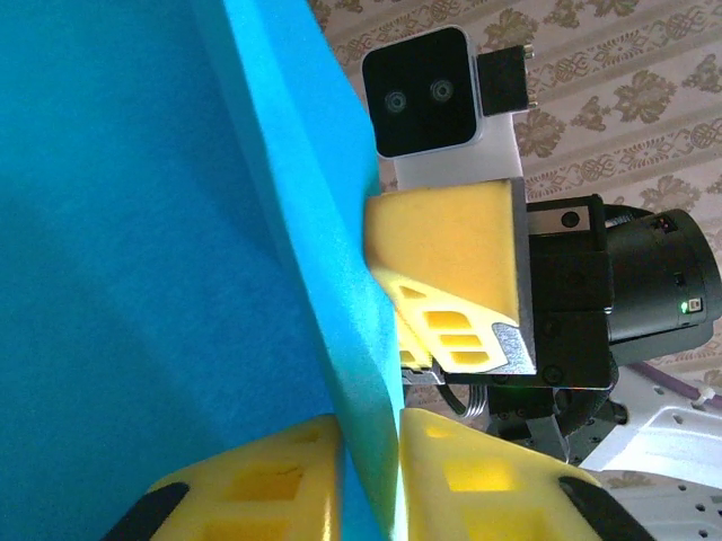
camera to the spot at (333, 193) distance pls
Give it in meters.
Approximately 0.076 meters
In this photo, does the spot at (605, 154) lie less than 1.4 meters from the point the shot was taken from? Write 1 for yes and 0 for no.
1
